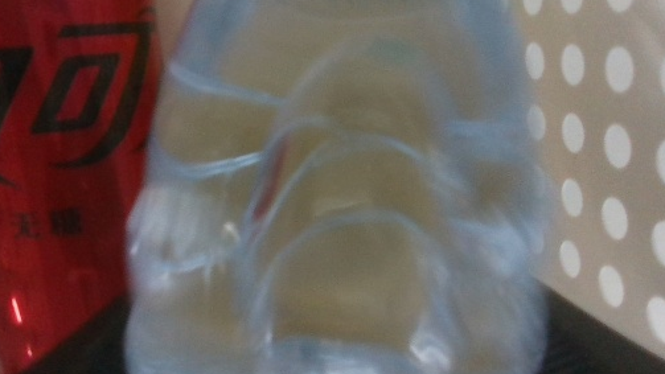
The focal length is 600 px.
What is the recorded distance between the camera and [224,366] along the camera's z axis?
0.129 metres

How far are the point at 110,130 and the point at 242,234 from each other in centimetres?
4.8

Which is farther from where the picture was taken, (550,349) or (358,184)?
(358,184)

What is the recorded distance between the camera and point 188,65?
0.681 ft

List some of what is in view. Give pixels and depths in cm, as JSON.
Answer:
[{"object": "red can", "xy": [27, 135], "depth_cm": 16.1}]

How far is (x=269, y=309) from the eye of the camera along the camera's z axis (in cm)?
14.5

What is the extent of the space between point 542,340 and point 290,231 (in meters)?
0.088

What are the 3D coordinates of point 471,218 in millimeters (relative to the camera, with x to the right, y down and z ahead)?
(49, 11, 214)

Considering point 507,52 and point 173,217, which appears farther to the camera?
point 507,52

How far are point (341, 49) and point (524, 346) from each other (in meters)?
0.138

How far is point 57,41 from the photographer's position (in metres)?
0.158

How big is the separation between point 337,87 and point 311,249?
69mm

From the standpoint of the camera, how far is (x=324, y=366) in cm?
13.4

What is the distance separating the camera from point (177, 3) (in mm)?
209

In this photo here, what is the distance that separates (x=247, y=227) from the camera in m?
0.177

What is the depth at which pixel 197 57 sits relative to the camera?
0.208 meters

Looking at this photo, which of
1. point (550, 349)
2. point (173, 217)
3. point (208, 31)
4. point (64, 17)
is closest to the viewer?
point (550, 349)

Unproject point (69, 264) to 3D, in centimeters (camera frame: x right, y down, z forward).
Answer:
(-7.5, 2.2, 17.0)
